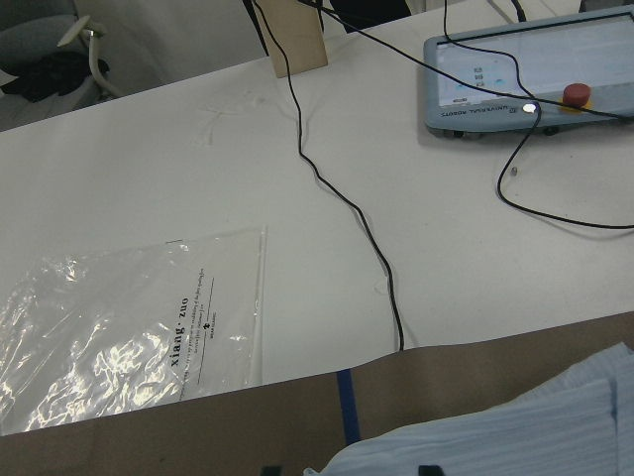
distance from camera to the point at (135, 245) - 0.612 metres
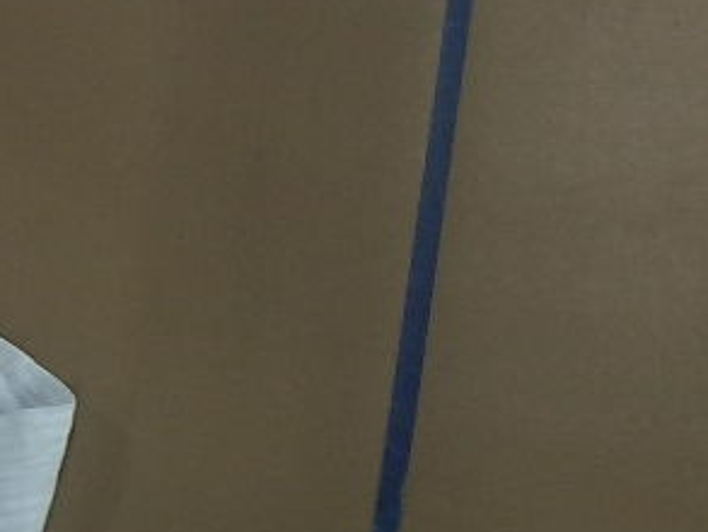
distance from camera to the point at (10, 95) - 0.459 metres
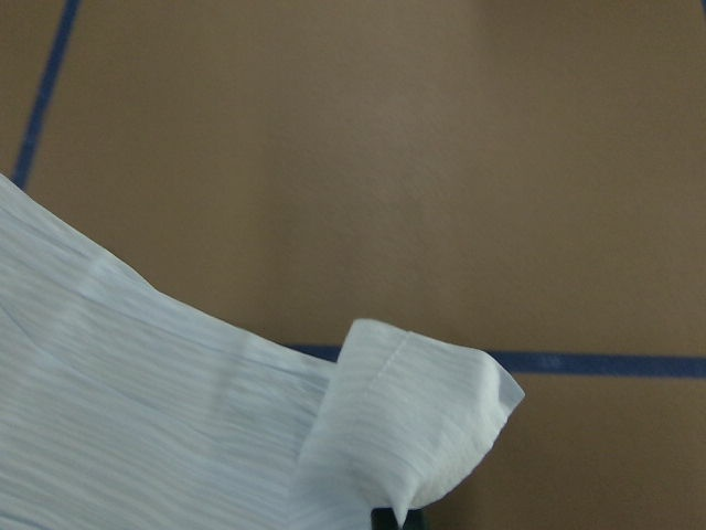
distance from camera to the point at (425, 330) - 0.246 metres
